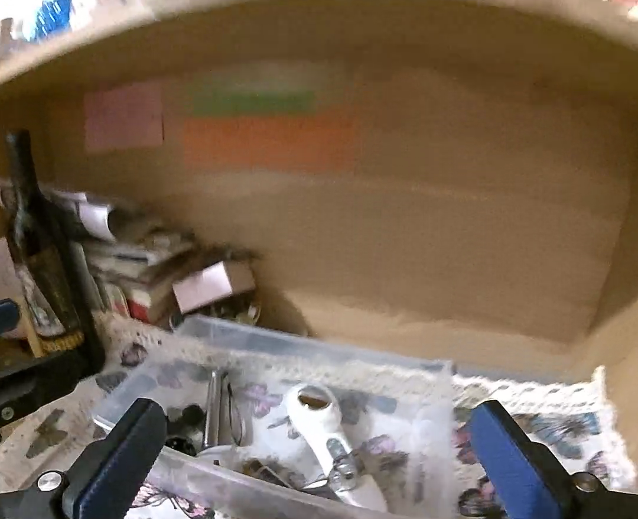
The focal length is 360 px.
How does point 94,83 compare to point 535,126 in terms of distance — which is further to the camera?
point 94,83

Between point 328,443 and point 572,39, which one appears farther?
point 328,443

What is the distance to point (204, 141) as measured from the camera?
401mm

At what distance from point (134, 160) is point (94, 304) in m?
0.195

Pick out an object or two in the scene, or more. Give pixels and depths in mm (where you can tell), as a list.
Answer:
- dark wine bottle (36,255): 286 mm
- dark gold-capped tube (267,470): 263 mm
- silver flashlight (212,408): 311 mm
- clear plastic bin (302,503)

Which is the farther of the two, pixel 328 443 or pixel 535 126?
pixel 535 126

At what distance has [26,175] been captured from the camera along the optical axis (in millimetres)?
274

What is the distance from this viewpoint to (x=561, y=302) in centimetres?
36.2

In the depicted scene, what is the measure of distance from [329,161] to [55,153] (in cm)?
44.2

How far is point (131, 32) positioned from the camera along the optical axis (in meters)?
0.173

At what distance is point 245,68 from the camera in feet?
1.168

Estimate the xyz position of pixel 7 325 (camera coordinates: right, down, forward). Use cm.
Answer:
(-17.7, 3.1, 14.9)

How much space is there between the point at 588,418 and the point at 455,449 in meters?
0.164

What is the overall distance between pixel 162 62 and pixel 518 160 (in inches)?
14.55

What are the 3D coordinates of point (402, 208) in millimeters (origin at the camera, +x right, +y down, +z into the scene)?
(88, -55, 380)

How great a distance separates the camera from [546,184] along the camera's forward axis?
1.066 ft

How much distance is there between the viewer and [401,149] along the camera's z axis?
14.02 inches

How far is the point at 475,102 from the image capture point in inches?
12.46
